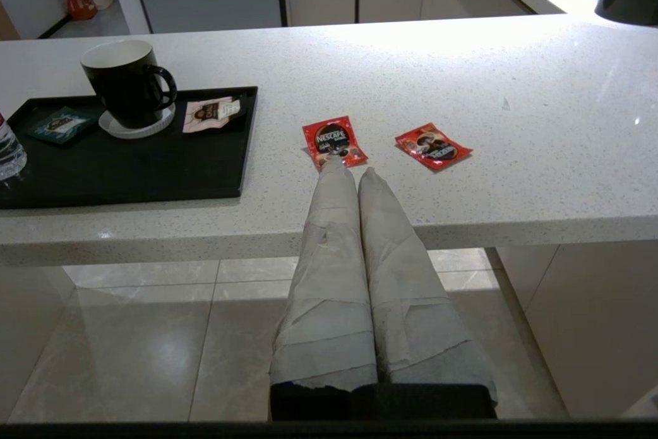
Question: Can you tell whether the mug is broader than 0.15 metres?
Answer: no

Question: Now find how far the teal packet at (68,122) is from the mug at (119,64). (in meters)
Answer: 0.140 metres

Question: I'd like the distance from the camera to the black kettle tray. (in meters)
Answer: 0.508 metres

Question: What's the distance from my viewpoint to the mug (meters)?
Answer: 0.512 metres

